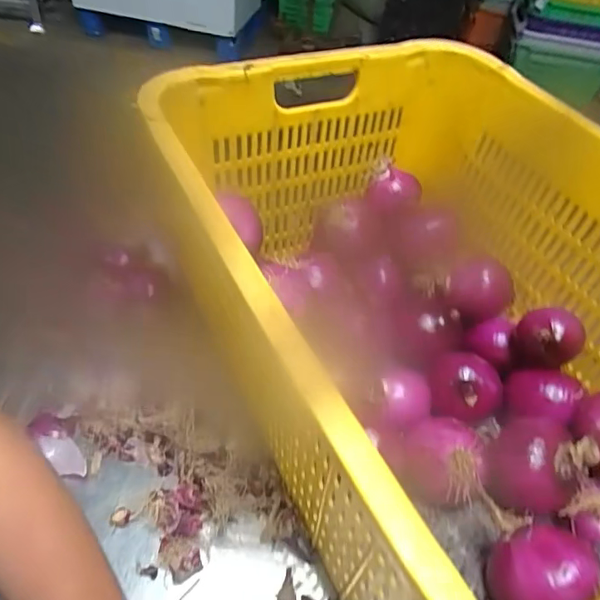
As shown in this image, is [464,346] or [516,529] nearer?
[516,529]

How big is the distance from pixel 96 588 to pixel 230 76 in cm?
47.0

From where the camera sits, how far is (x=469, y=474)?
18.26 inches

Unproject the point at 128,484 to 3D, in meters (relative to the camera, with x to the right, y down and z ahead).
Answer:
(-0.182, 0.195, 0.513)

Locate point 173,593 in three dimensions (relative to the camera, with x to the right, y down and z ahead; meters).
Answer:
(-0.117, 0.271, 0.446)

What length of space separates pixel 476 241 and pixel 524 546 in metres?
0.364

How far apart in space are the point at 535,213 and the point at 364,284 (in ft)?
0.691

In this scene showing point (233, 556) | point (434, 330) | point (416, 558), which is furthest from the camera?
point (434, 330)

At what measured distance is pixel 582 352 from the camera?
56.6cm

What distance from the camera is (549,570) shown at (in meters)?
0.410

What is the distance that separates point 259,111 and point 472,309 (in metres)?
0.345

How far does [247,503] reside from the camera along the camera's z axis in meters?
0.479

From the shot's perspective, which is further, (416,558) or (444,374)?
(444,374)

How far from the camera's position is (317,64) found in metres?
0.555

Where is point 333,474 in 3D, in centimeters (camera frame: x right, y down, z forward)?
(2.3, 12.0, 33.7)

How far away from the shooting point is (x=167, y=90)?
0.498 meters

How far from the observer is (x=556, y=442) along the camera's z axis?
1.559 feet

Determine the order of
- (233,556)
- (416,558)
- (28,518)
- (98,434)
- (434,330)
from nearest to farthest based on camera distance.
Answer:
(416,558)
(28,518)
(233,556)
(98,434)
(434,330)

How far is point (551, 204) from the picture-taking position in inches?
21.94

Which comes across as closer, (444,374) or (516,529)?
(516,529)

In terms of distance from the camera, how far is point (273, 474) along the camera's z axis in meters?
0.527

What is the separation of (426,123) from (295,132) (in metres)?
0.217

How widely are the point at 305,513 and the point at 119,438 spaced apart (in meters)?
0.218
